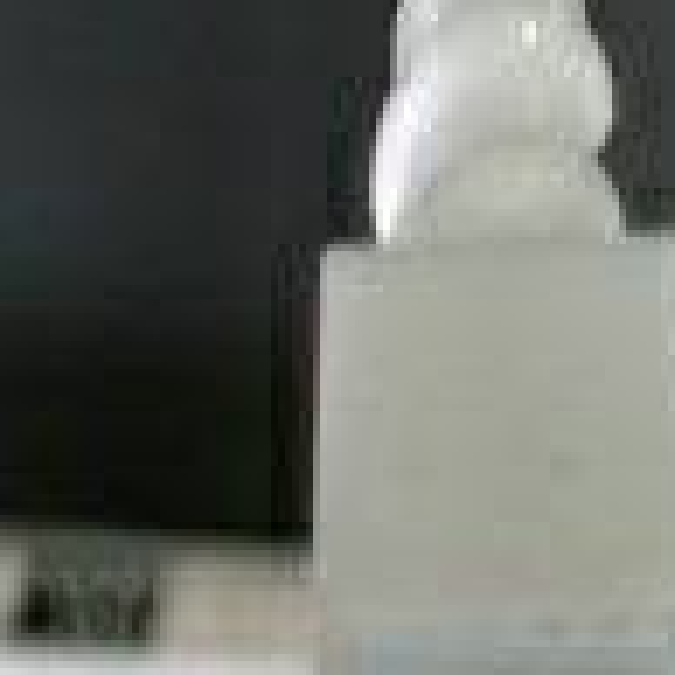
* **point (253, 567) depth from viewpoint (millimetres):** 191
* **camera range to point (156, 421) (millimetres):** 191
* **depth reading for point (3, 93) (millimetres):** 186
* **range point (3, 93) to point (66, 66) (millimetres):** 10
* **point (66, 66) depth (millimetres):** 185
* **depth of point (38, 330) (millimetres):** 190
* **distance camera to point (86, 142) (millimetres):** 186
